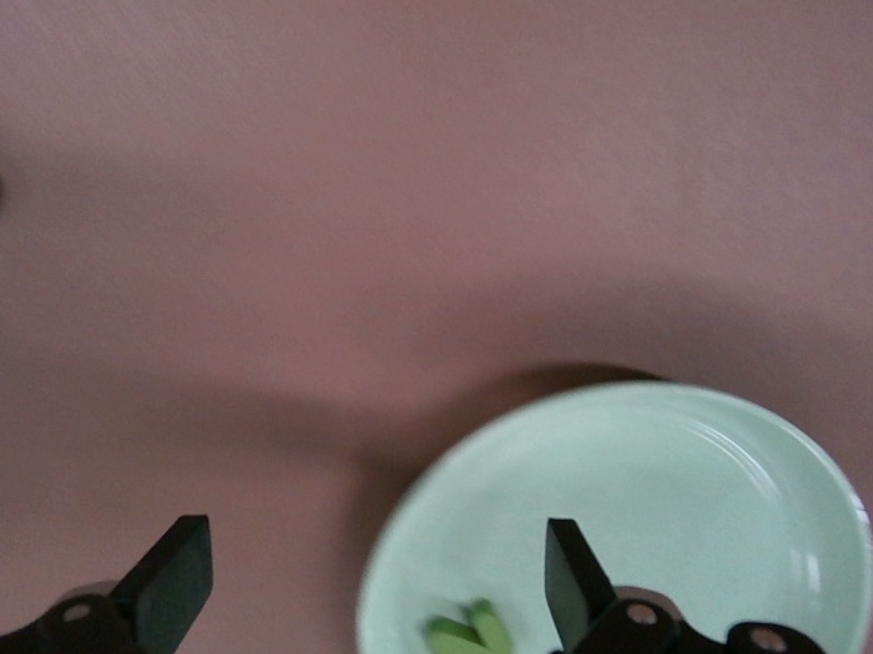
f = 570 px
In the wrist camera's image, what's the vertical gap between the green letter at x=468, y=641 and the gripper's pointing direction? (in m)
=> Down by 0.072m
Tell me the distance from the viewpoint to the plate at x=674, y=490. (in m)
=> 0.230m
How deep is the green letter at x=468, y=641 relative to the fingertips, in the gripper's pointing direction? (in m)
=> 0.066m
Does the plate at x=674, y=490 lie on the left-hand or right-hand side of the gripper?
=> Right
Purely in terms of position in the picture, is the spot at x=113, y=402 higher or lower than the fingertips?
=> Higher
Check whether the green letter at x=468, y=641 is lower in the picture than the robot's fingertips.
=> Yes
